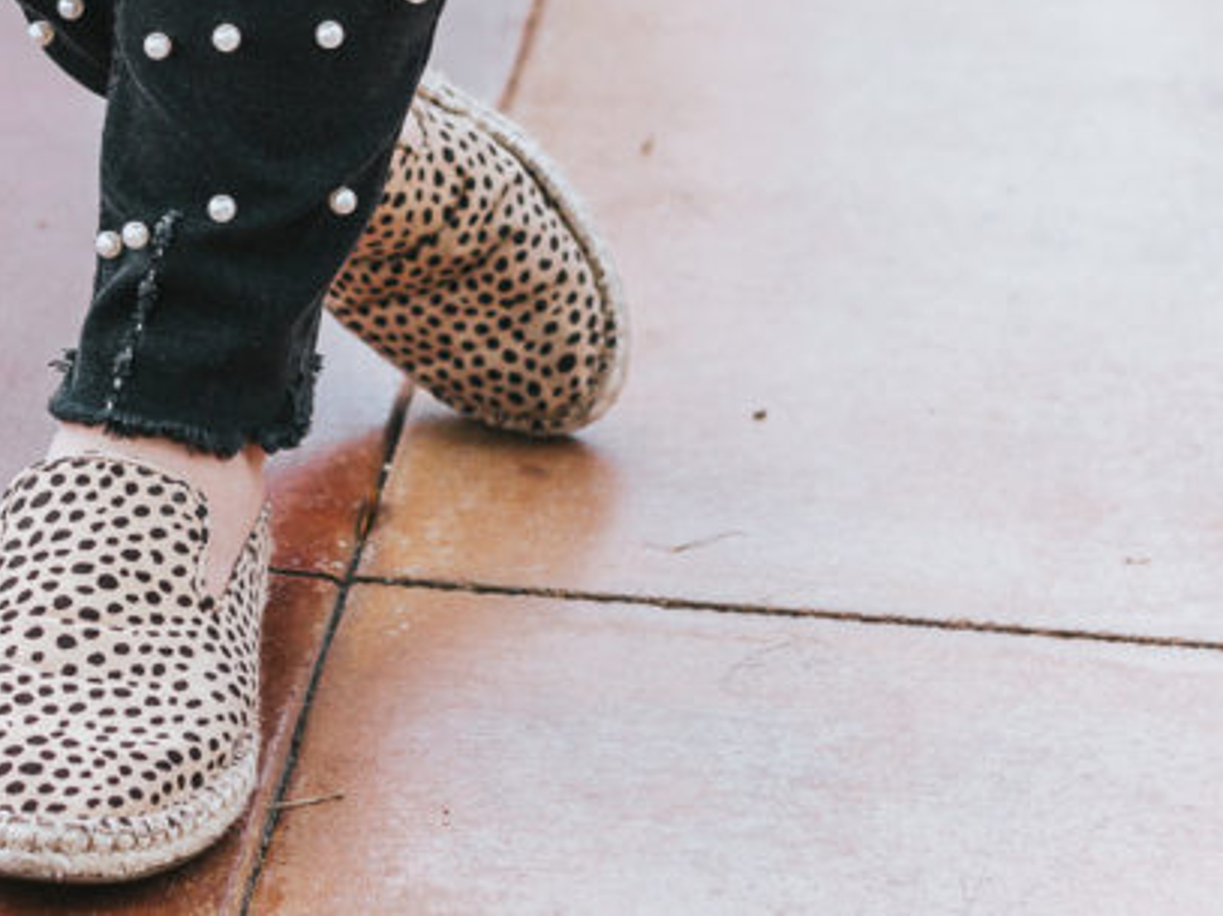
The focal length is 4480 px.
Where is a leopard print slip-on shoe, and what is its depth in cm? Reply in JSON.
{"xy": [103, 680], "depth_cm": 133.7}
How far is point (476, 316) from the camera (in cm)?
149.8
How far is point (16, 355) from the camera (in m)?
1.57
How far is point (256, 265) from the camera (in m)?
1.33
